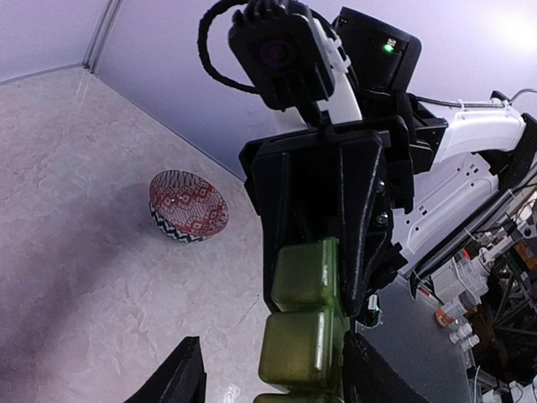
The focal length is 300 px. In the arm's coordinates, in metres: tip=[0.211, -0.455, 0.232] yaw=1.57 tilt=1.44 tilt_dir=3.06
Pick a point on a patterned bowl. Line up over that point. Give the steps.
Patterned bowl: at (189, 209)
Spot straight below the gripper: (273, 348)
Offset right in the picture ≈ -0.015 m
Offset up in the picture ≈ 0.303 m
Picture right, in the arm's axes = (cos(yaw), sin(yaw)) = (cos(1.57), sin(1.57)) = (0.001, 1.000)
Picture up, in the arm's axes = (-sin(yaw), cos(yaw)) = (-1.000, 0.001)
Move = offset right * picture right + offset up * picture up = -0.015 * (0.001, 1.000) + 0.303 * (-1.000, 0.001) = (-0.303, -0.015) m
New position = tip + move = (0.211, -0.455) + (-0.303, -0.015) = (-0.092, -0.470) m
Distance to move = sqrt((-0.303)^2 + (-0.015)^2) = 0.303 m
Lined up already (within 0.02 m)? 0.303 >= 0.02, so no
